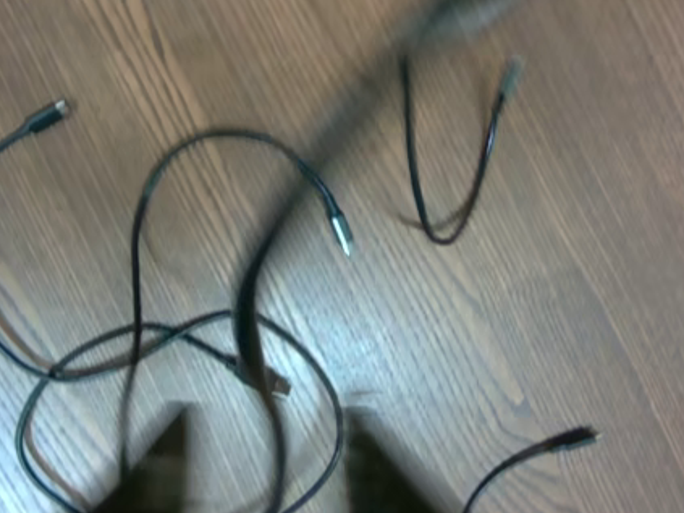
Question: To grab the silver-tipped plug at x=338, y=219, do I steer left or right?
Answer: Right.

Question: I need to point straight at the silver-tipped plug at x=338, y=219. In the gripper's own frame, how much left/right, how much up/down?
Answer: Right 0.047 m, down 0.078 m.

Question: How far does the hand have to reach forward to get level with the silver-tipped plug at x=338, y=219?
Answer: 0.276 m.

